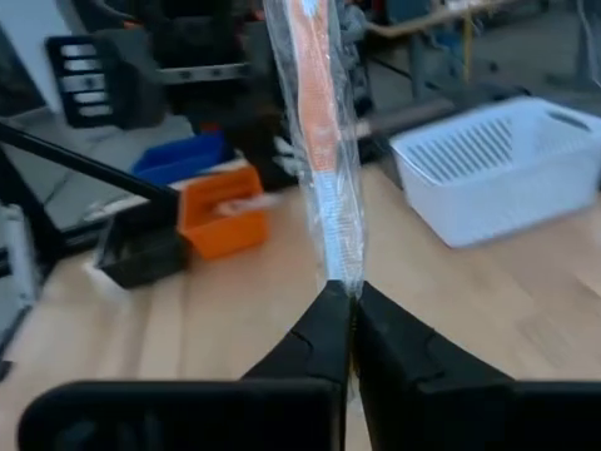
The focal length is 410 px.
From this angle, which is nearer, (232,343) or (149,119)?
(149,119)

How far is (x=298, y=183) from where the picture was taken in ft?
2.168

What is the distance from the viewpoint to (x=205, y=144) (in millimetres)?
2287

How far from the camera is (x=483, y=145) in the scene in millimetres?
519

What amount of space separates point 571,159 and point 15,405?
604 mm

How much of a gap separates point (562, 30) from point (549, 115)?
427.9cm

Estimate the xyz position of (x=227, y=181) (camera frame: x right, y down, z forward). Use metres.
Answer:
(-0.112, -0.068, 0.619)

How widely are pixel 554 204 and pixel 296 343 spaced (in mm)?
441

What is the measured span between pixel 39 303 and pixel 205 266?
245 millimetres

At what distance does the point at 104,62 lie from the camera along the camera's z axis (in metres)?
0.246

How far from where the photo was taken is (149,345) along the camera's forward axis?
43.1cm

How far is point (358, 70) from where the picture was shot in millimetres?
2167

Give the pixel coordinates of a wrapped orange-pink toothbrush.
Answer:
(317, 139)

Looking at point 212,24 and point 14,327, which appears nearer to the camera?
point 212,24

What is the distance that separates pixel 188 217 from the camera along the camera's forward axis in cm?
56.1

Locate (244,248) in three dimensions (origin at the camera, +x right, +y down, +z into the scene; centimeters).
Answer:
(-7.4, 3.1, 54.0)

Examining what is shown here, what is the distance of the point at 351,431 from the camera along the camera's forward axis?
297mm

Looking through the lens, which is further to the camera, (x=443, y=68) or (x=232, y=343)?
(x=443, y=68)
